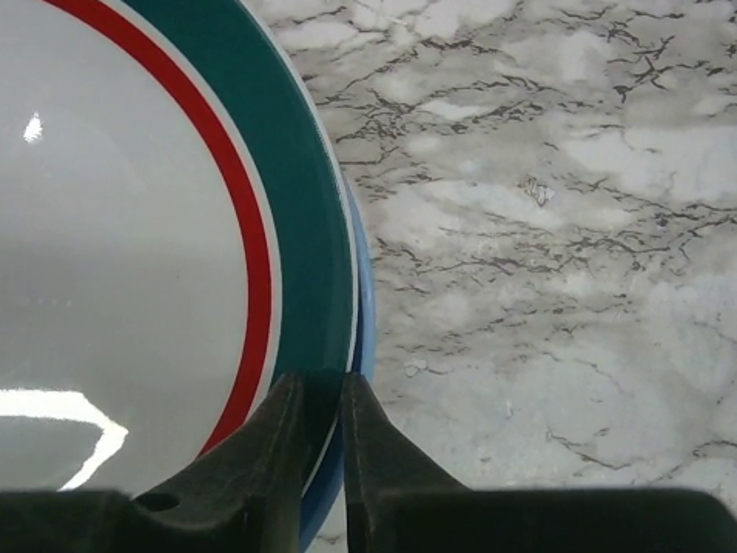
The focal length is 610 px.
How far away does pixel [725, 478] sit from the point where this was shot? (in centimeters) A rough figure will do.
=> 20 cm.
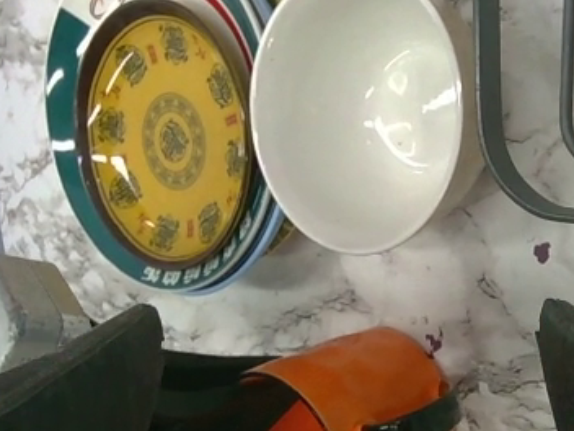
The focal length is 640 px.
How far away does pixel [35, 216] sit from the point where this was shot? (in centimeters) A rough figure will do.
=> 67 cm.
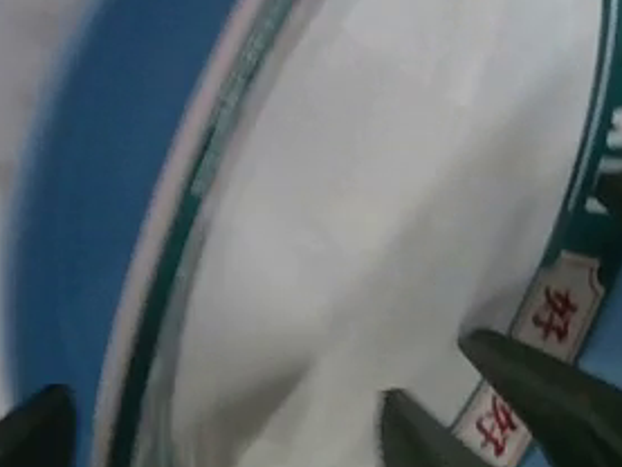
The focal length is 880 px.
How far away does pixel [443, 324] sit from the point where this was shot? (in centimeters) A rough figure will do.
=> 22 cm.
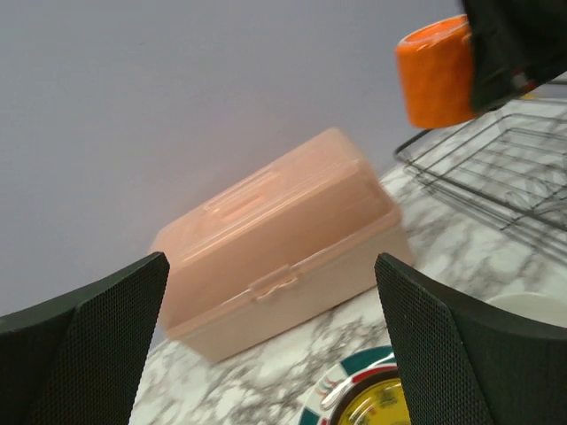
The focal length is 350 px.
How far away does pixel [253, 62] sit from the point where this was shot? (in centimeters) A rough figure will do.
=> 66 cm.
